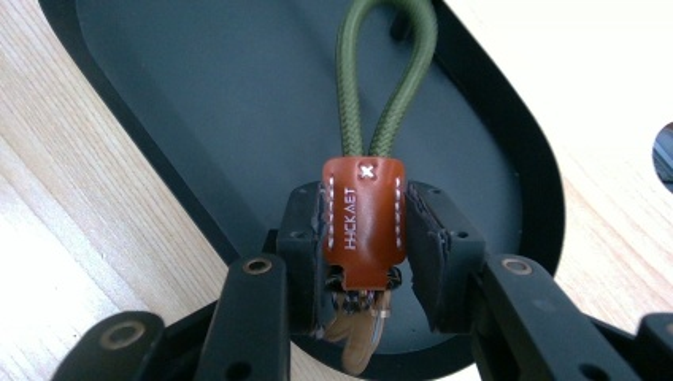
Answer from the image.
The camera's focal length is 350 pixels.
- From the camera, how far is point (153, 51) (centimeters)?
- 17.9 centimeters
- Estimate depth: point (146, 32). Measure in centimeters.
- 18.0 centimeters
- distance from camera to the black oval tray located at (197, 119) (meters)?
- 0.177 meters
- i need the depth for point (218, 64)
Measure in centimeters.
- 18.1 centimeters
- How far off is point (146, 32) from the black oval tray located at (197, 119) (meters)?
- 0.054 meters
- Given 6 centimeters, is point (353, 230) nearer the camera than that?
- no
